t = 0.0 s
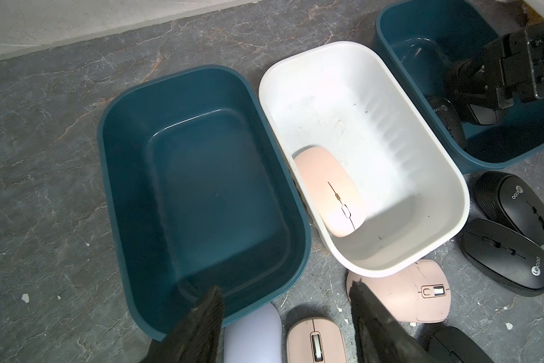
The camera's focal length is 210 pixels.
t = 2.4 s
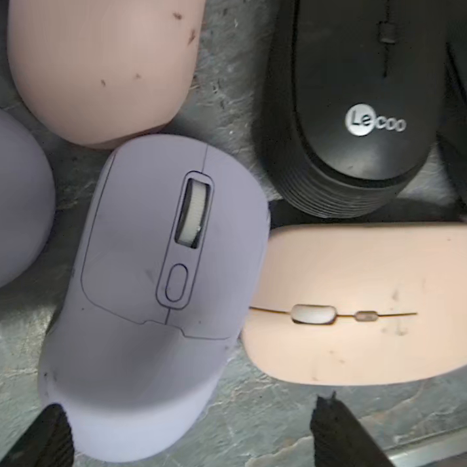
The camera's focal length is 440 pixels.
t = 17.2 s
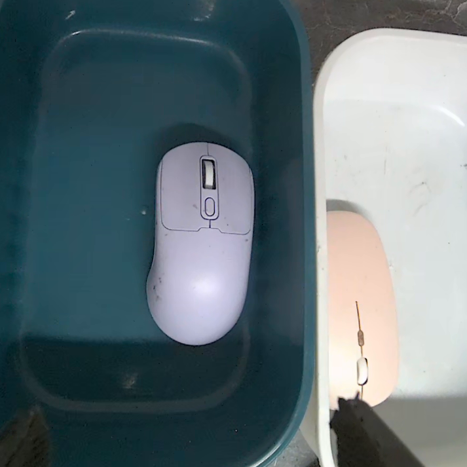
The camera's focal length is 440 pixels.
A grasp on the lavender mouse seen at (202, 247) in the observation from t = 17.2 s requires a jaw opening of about 0.05 m.
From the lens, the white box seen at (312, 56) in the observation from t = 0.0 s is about 0.26 m away.
